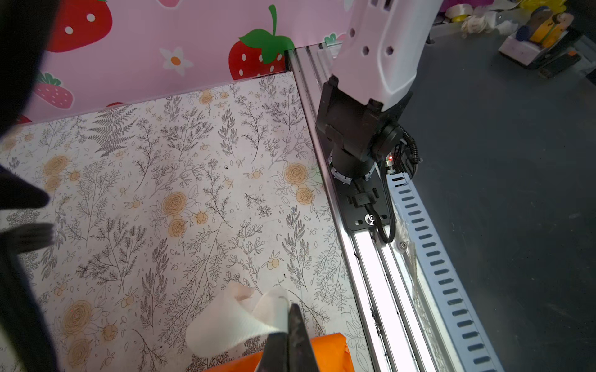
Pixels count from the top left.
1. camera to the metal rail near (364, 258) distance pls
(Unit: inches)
11.1in.
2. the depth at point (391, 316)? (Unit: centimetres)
25.3cm.
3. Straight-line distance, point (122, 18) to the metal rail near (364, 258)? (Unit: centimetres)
55.8cm.
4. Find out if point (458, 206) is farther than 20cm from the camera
Yep.
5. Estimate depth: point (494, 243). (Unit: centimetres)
27.4cm.
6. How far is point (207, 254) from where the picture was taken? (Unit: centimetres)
30.1cm.
